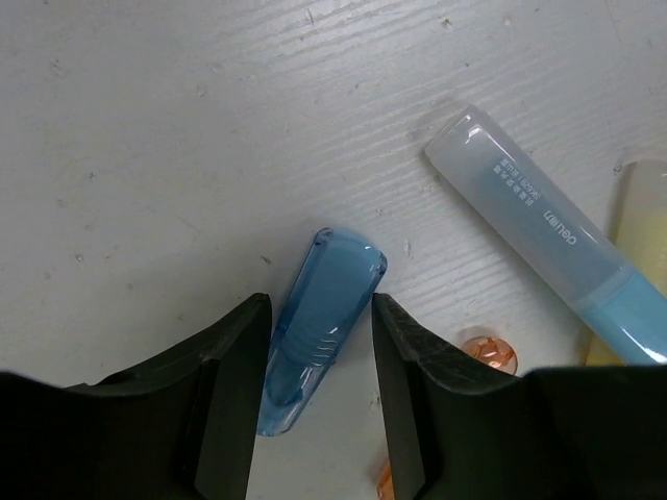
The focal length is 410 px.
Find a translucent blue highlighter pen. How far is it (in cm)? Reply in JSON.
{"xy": [498, 179], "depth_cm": 13.1}
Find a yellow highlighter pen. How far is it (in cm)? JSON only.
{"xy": [642, 219], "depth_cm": 14.7}
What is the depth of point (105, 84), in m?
0.130
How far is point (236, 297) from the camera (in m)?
0.150
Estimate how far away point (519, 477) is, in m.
0.041
